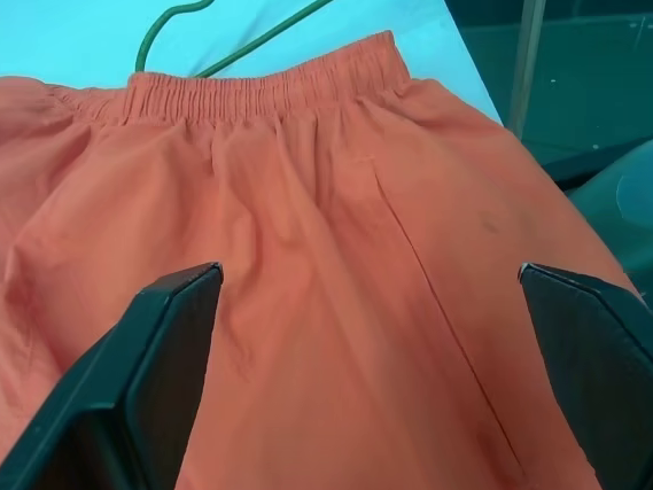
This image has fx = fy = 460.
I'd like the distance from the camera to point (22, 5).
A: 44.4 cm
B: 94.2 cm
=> A
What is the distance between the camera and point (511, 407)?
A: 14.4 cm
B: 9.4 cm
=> A
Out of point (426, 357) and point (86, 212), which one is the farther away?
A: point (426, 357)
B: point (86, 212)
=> B
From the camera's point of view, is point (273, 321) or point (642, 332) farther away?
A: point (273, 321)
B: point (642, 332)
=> A
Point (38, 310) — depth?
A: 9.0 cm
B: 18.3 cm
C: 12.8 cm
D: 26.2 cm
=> B
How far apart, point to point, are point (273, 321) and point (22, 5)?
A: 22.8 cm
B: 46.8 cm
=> B
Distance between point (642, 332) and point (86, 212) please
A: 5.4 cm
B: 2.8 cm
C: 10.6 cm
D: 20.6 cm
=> D
